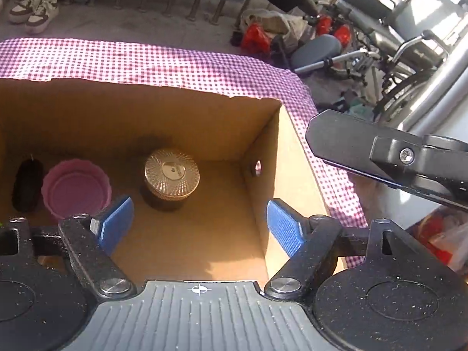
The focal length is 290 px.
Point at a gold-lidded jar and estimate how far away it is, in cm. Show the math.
Location: (171, 172)
Endpoints: (168, 210), (174, 149)
Span in pixels = sqrt((174 - 168)^2 + (210 - 149)^2) = 61 px
Real span: about 6.4 cm
Depth = focal length * real span / span in pixels = 290 * 6.4 / 61 = 30.4 cm
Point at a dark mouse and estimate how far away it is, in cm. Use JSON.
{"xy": [30, 175], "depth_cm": 26.1}
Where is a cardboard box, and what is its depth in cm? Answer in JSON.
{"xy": [111, 125], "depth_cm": 29.0}
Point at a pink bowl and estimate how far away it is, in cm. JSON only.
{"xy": [77, 187], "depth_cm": 26.9}
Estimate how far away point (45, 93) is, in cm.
24.2
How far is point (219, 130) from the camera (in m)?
0.326
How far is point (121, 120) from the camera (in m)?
0.288
